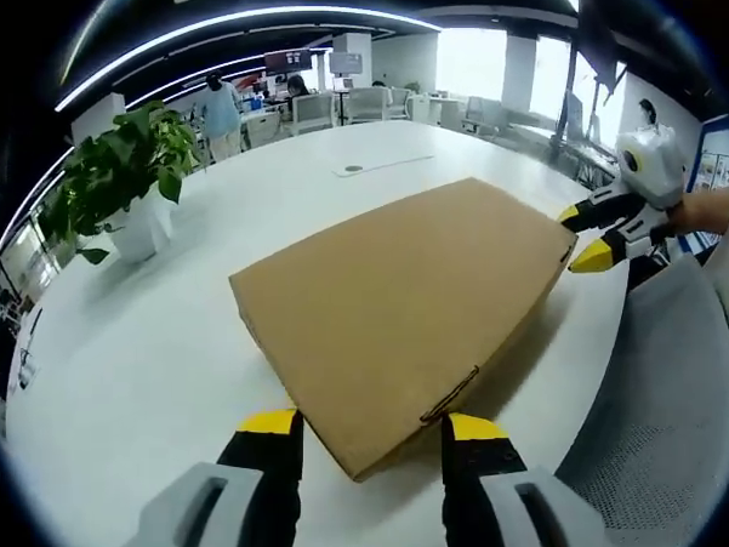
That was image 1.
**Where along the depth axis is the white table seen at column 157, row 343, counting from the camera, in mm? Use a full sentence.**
In this image, the depth of the white table seen at column 157, row 343 is roughly 232 mm.

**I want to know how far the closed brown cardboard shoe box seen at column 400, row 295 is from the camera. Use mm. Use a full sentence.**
The depth at the closed brown cardboard shoe box seen at column 400, row 295 is 143 mm.

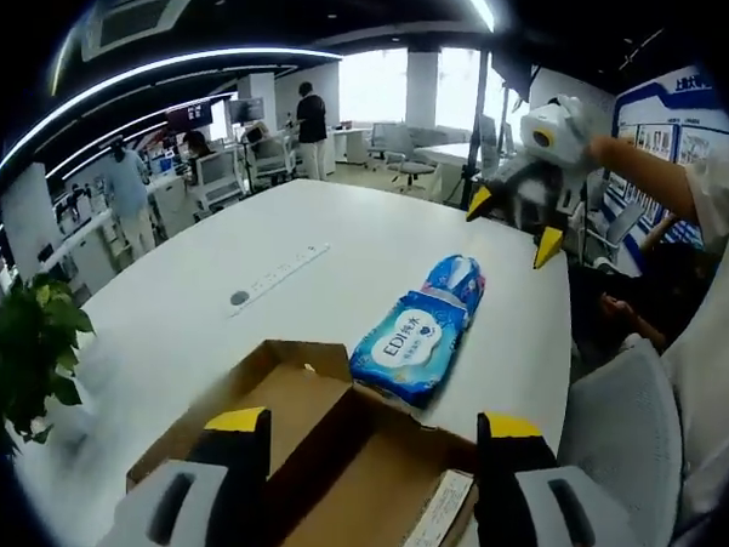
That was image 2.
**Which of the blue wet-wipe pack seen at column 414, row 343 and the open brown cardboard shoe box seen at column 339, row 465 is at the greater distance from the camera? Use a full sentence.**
Of the two, the blue wet-wipe pack seen at column 414, row 343 and the open brown cardboard shoe box seen at column 339, row 465, the farther is the blue wet-wipe pack.

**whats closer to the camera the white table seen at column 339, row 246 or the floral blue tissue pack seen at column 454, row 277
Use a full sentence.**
Of the white table seen at column 339, row 246 and the floral blue tissue pack seen at column 454, row 277, the camera is closer to the floral blue tissue pack.

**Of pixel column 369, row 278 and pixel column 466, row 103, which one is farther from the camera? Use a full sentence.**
Depth comparison of pixel column 466, row 103 and pixel column 369, row 278: the farther is pixel column 466, row 103.

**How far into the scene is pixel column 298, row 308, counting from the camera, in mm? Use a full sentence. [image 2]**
Along the camera's viewing axis, pixel column 298, row 308 is 440 mm out.

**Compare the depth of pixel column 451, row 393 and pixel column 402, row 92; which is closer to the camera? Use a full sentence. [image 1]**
Comparing pixel column 451, row 393 and pixel column 402, row 92, the smaller distance from the camera belongs to pixel column 451, row 393.

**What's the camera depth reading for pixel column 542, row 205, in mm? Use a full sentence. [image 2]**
By my estimate, pixel column 542, row 205 is 224 mm from the camera.

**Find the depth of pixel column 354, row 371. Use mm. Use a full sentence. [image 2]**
The distance from the camera to pixel column 354, row 371 is 295 mm.

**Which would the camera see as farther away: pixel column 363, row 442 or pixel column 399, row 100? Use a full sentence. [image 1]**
Of the two, pixel column 363, row 442 and pixel column 399, row 100, the farther is pixel column 399, row 100.

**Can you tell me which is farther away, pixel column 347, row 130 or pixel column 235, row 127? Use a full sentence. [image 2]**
As for pixel column 347, row 130 and pixel column 235, row 127, the farther away is pixel column 347, row 130.

